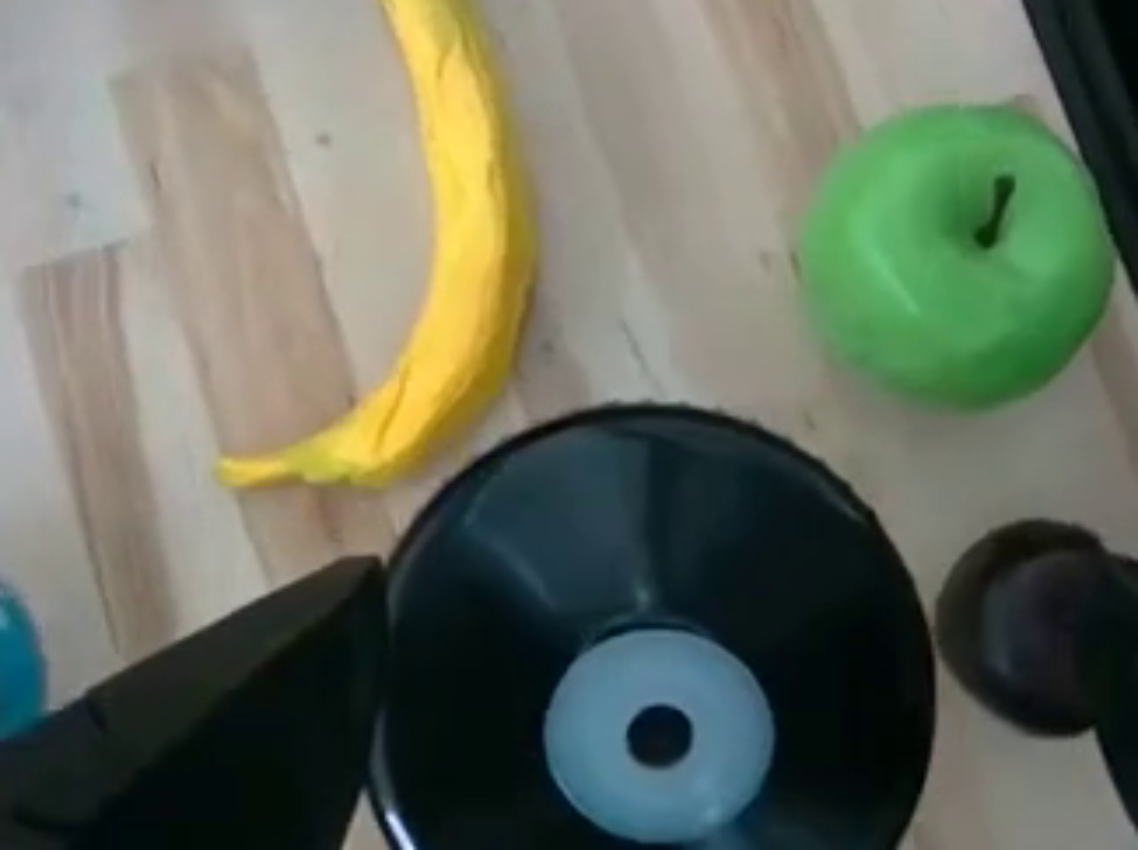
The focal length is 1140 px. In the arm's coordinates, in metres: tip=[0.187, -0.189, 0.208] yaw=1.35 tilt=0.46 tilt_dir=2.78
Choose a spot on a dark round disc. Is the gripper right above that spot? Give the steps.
Dark round disc: pixel (653, 739)
Where the gripper would land: (728, 591)
Gap right in the picture ≈ -0.008 m
Gap up in the picture ≈ -0.014 m
Picture right, in the arm's axes = (cos(yaw), sin(yaw)) = (cos(1.35), sin(1.35)) = (0.219, 0.976)
Picture up, in the arm's axes = (-sin(yaw), cos(yaw)) = (-0.976, 0.219)
Move = gap right × picture right + gap up × picture up = -0.008 × (0.219, 0.976) + (-0.014) × (-0.976, 0.219) = (0.012, -0.011) m
Target = tip + move = (0.187, -0.189) + (0.012, -0.011) = (0.199, -0.200) m
Distance to move = √(0.012² + (-0.011)²) = 0.016 m
Lined up (within 0.02 m)? 0.016 < 0.02, so yes
